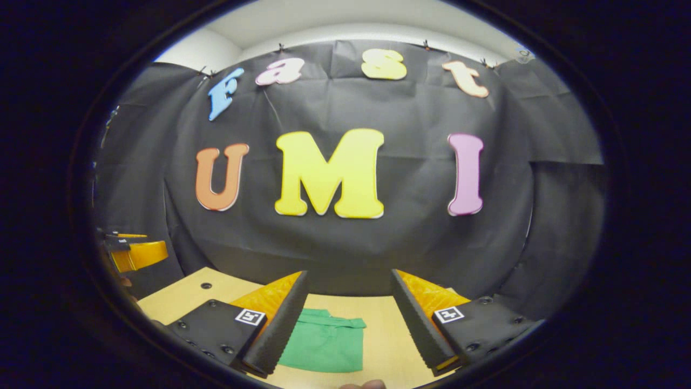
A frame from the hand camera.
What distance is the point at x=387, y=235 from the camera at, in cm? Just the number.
51.6
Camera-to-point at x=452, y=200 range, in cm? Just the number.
48.9
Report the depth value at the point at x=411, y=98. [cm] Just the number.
51.5
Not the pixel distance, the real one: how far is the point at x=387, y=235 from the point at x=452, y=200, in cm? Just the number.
24.9
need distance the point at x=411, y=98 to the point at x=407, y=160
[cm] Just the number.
29.6
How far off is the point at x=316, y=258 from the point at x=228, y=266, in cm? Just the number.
42.4
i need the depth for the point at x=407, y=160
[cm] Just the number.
50.5
